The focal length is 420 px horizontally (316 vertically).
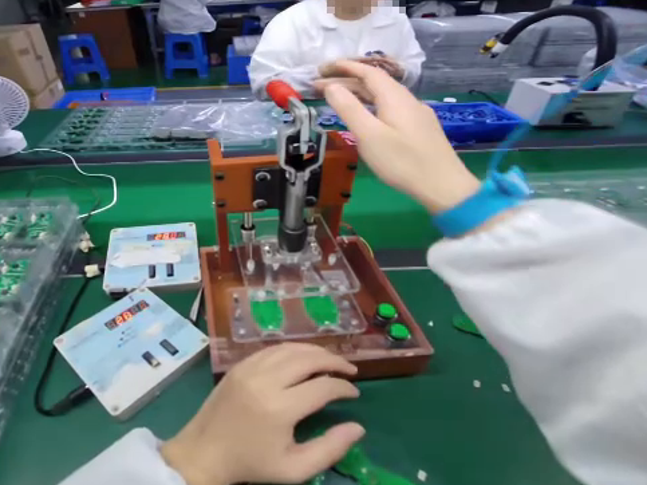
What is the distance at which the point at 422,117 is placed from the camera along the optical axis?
0.287m

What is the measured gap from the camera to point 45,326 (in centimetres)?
46.7

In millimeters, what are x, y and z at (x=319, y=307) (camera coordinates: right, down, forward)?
(-8, 77, 451)

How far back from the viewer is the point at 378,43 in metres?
1.126

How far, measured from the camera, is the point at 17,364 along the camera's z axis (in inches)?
16.18

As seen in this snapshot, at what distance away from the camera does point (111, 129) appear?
868 millimetres

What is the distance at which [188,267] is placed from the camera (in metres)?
0.529

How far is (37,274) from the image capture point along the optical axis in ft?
1.435

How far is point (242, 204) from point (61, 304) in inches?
12.40

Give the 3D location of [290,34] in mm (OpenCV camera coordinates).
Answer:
(-62, -732, 1011)

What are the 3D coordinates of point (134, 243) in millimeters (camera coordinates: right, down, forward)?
(-246, 9, 538)

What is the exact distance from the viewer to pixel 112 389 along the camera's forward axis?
0.410 metres

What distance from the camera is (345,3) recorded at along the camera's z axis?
2.986 feet
